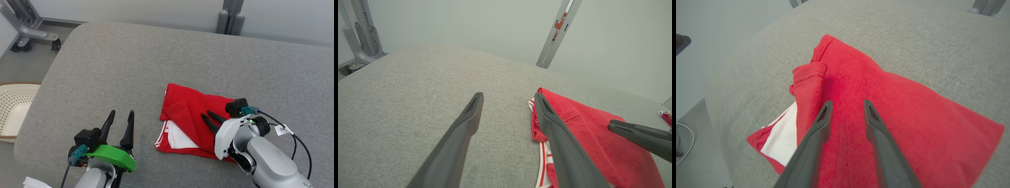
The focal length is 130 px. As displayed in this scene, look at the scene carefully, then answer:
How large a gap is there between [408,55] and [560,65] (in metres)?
0.716

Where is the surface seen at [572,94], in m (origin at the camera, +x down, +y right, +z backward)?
(0.014, 0.180, -0.336)

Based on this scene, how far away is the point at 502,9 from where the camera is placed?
61.0cm

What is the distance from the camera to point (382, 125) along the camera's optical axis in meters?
0.174

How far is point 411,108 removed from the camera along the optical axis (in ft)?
0.661

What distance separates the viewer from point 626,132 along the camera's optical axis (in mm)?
172

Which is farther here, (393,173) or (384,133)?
(384,133)

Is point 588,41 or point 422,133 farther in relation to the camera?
point 588,41

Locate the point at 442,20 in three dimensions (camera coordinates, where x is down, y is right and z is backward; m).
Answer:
(-0.363, -0.324, -0.655)

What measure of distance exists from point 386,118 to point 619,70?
103.0cm

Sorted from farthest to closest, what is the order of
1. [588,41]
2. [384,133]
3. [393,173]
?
[588,41] > [384,133] > [393,173]

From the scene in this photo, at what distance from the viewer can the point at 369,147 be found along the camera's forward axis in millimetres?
150

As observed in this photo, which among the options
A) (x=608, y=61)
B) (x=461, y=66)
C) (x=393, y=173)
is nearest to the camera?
(x=393, y=173)

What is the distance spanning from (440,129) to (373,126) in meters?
0.092

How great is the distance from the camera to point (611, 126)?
0.634ft

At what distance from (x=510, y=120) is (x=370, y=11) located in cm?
97.1

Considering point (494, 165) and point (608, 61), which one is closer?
point (494, 165)

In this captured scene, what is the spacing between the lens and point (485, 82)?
0.951 ft

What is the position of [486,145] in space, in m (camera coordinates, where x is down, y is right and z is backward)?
(0.081, -0.025, -0.185)

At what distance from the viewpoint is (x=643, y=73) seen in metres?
0.727

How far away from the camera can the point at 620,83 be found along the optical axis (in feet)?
2.564

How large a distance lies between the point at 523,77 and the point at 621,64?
729 millimetres

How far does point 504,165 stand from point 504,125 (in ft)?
0.198
